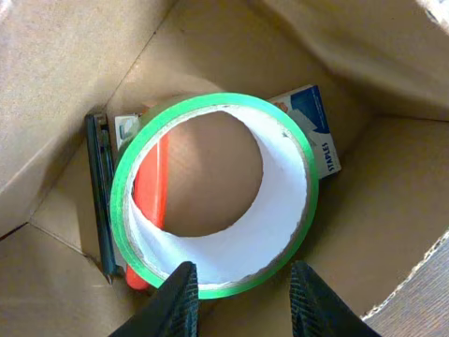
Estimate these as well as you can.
Q1. how far do I still have to push forward to be even with the tape roll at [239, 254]
[mm] A rough figure will do.
A1. 53 mm

Q2. I need to line up with the tape roll. How far sideways? [mm] A rough figure will do.
A2. Left: 3 mm

